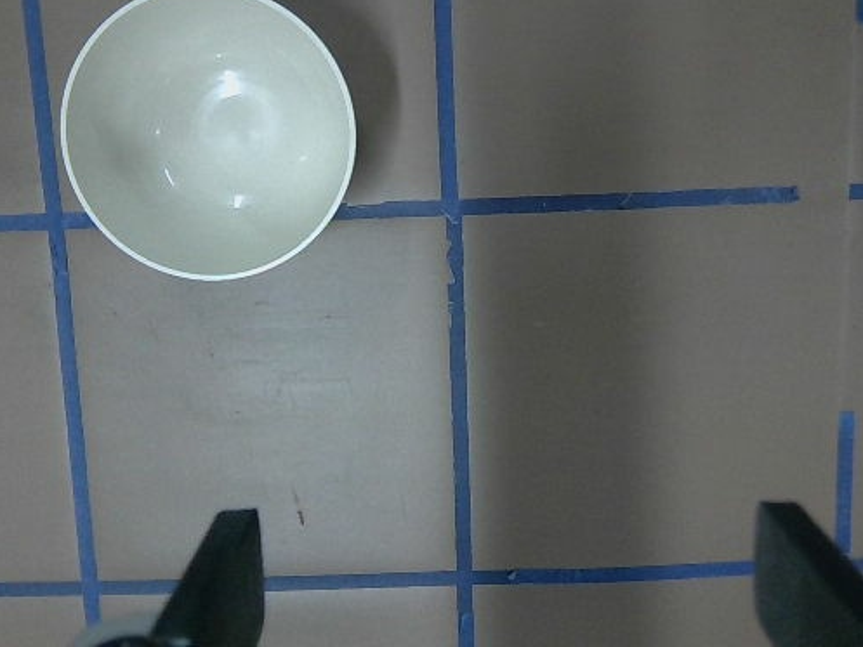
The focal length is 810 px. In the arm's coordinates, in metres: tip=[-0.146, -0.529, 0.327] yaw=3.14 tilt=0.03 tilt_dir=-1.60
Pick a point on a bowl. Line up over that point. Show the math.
Bowl: pixel (210, 117)
Spot straight below the gripper: (464, 280)
Gap right in the image ≈ -0.148 m
Gap up in the image ≈ 0.103 m
Image right, in the arm's axes = (cos(yaw), sin(yaw)) = (cos(3.14), sin(3.14)) = (-1.000, 0.002)
Image up, in the arm's axes = (-sin(yaw), cos(yaw)) = (-0.002, -1.000)
Move = gap right · image right + gap up · image up = -0.148 · (-1.000, 0.002) + 0.103 · (-0.002, -1.000) = (0.148, -0.103) m
Target = tip + move = (-0.146, -0.529) + (0.148, -0.103) = (0.002, -0.632) m
Distance to move = √(0.148² + (-0.103)²) = 0.180 m
Lined up before the move (within 0.02 m)? 0.180 ≥ 0.02, so no
